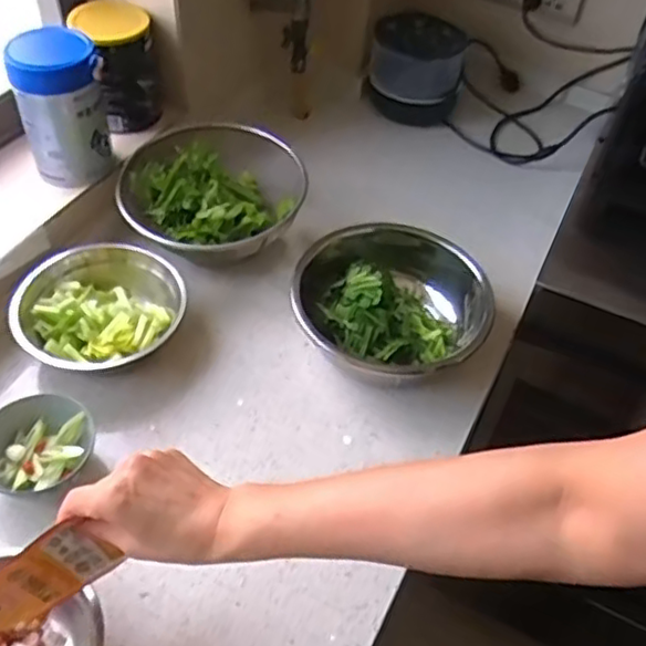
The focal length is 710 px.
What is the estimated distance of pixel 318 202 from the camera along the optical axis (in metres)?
1.096

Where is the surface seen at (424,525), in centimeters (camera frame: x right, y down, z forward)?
(6.2, 12.4, 43.5)

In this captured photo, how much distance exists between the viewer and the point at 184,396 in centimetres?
80.7

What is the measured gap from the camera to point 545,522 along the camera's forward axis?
16.16 inches

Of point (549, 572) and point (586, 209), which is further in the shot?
point (586, 209)

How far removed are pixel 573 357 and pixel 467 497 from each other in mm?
558

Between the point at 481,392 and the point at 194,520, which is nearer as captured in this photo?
the point at 194,520

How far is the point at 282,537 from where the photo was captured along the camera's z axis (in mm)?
470

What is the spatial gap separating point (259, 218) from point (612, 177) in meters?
0.488

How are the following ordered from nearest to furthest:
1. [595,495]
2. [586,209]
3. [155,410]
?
[595,495]
[155,410]
[586,209]

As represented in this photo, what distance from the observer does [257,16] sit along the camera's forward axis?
42.68 inches

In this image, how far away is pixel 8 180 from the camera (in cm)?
91.4

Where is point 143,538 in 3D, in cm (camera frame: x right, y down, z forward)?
(-12.2, 14.6, 48.8)

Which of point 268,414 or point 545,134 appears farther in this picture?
point 545,134

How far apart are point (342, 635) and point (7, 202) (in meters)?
0.656

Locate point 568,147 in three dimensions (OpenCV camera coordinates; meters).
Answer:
(0.429, -0.307, 1.225)

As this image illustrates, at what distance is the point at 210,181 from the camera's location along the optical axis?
0.957 metres

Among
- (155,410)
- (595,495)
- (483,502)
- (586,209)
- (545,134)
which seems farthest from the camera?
(545,134)

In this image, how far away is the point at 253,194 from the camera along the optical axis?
98.2 centimetres

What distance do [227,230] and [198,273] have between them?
6.7 centimetres

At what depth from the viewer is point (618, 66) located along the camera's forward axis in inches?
51.56

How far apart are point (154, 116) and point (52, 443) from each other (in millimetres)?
509

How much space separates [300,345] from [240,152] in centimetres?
32.0
